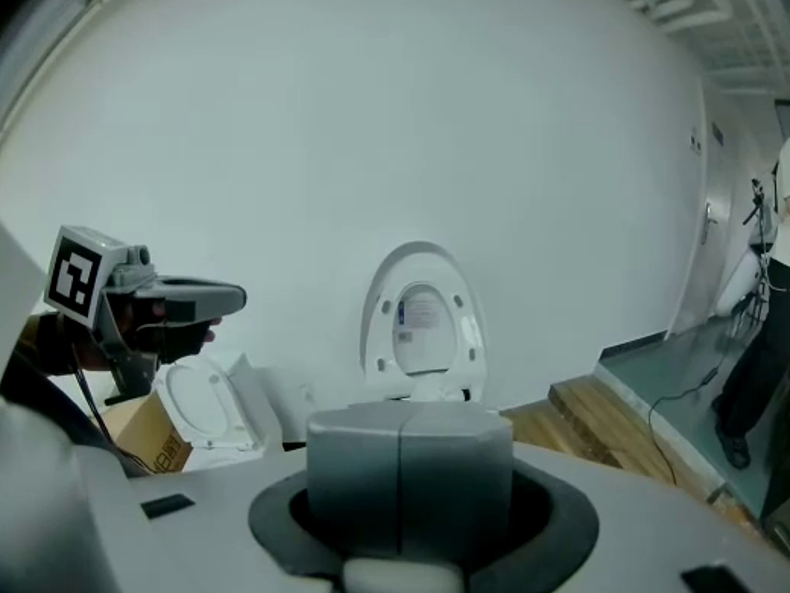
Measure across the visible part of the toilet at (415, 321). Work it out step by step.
Physical size ≈ 37.5 cm
Endpoints: (363, 321), (480, 321)
Size in the image = 480 - 363 = 117 px
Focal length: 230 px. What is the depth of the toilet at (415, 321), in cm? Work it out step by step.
Depth = focal length · physical size / size in the image = 230 · 37.5 / 117 = 73.7 cm
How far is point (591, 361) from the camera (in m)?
1.243
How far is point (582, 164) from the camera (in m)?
0.730
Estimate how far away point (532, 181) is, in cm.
73.8
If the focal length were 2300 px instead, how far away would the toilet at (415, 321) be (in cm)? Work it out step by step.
Depth = focal length · physical size / size in the image = 2300 · 37.5 / 117 = 737.2 cm
